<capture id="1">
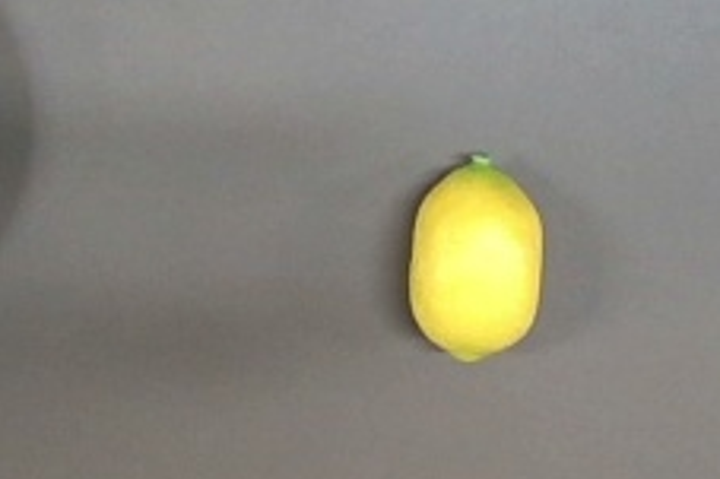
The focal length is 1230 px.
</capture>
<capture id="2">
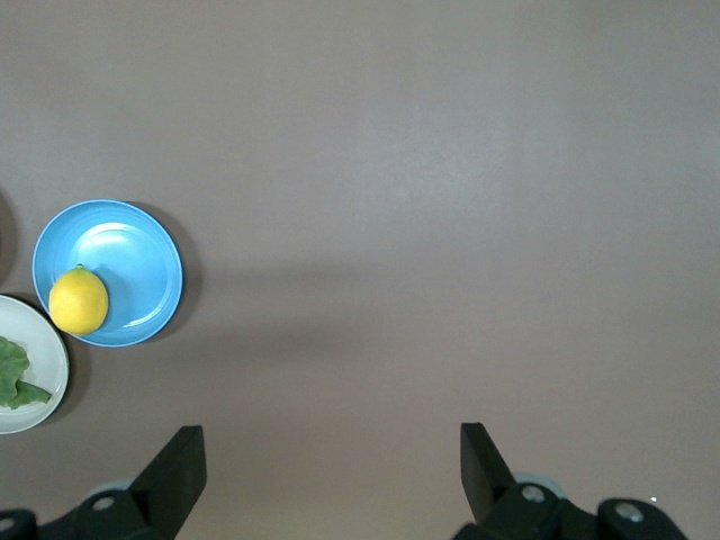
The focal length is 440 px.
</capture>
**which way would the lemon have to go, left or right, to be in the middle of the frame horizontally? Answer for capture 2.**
right

